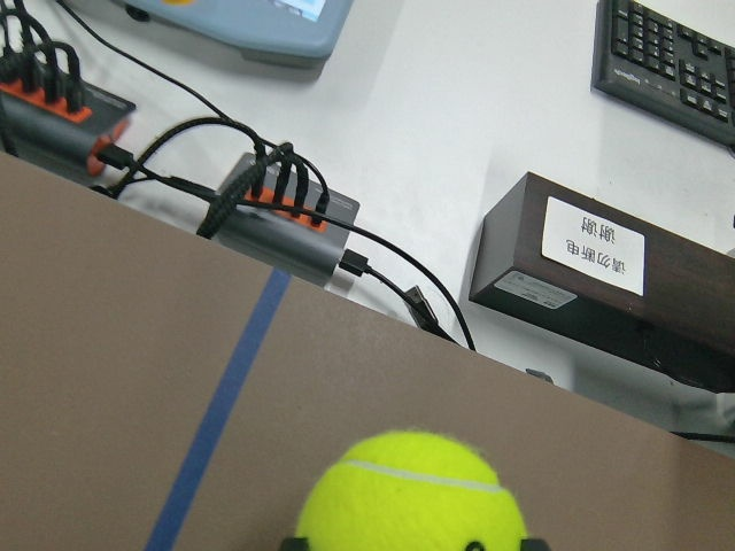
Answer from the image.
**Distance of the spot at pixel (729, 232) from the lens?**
20.2 inches

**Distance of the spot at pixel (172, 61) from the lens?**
16.5 inches

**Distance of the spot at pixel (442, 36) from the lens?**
19.7 inches

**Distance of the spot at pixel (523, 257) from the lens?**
14.0 inches

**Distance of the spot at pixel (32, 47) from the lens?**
12.4 inches

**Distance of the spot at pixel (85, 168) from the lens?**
13.5 inches

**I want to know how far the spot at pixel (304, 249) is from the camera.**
14.0 inches

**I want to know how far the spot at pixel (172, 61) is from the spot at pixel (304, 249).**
7.9 inches

